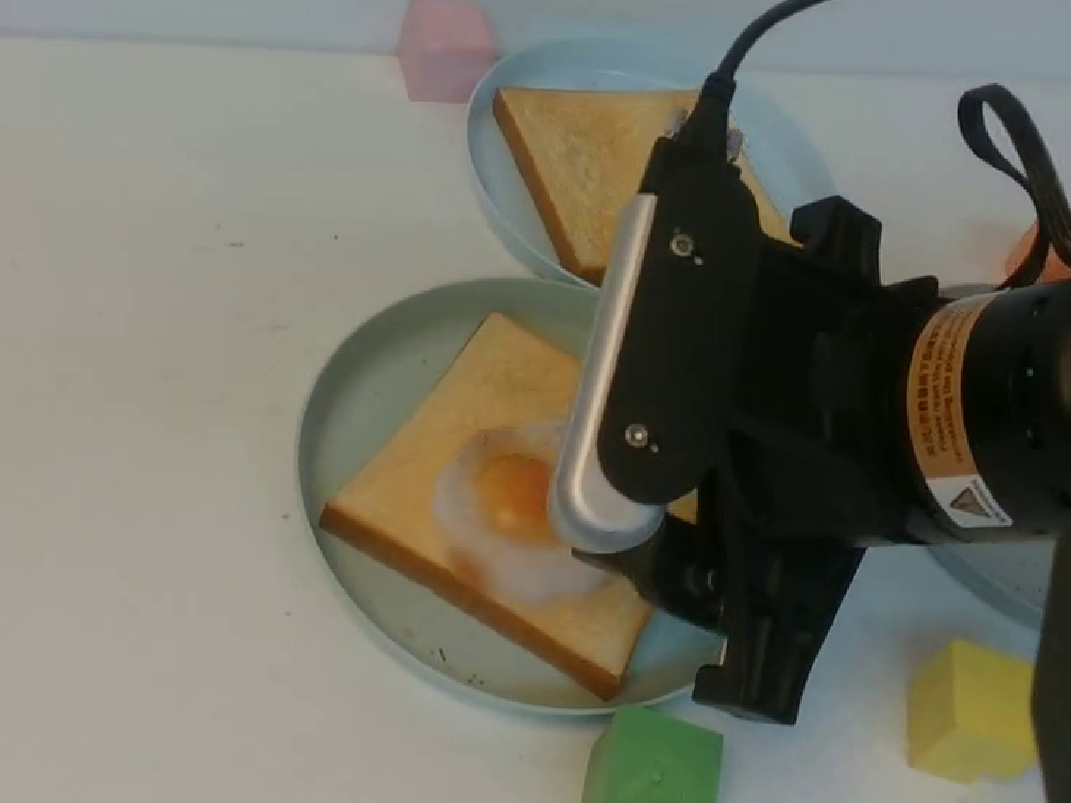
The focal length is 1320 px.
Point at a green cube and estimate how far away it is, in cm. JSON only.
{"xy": [651, 761], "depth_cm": 40.8}
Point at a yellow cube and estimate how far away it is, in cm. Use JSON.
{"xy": [970, 707], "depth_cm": 45.5}
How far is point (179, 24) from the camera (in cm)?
60.8
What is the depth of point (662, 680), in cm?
46.1
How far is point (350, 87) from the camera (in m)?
0.630
